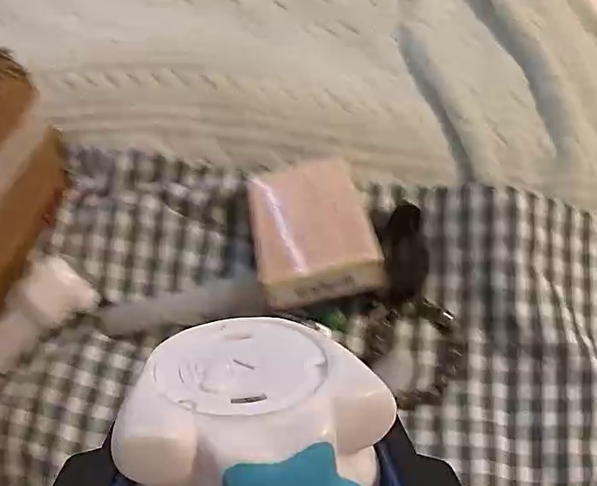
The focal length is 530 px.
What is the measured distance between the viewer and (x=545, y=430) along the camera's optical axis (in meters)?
0.332

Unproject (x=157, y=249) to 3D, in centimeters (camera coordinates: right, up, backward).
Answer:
(-10.6, -0.4, -39.1)

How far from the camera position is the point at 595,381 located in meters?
0.338

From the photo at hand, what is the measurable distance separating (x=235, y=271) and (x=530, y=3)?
44.3 cm

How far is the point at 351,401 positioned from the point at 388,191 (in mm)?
337

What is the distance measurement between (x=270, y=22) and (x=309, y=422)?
1.615 feet

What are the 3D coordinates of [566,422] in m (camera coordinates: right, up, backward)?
(0.194, -0.126, -0.330)

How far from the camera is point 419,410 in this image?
0.349 metres

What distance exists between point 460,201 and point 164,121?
251 millimetres

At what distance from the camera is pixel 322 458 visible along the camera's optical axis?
0.086 metres

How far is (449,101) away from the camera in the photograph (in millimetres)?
453

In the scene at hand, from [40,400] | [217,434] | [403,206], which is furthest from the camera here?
[403,206]

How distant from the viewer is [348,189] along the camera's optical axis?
1.220ft

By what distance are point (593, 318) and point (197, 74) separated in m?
0.391

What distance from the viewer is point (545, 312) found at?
36.6 centimetres

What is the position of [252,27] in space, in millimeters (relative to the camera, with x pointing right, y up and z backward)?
(-43, 217, -500)

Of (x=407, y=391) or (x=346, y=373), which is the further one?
(x=407, y=391)

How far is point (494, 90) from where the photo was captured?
462 millimetres

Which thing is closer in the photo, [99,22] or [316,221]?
[316,221]

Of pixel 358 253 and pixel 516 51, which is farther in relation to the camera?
pixel 516 51

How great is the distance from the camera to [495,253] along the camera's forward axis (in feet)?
1.270

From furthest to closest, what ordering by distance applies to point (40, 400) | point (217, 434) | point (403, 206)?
point (403, 206)
point (40, 400)
point (217, 434)

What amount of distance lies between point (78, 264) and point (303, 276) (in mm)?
177
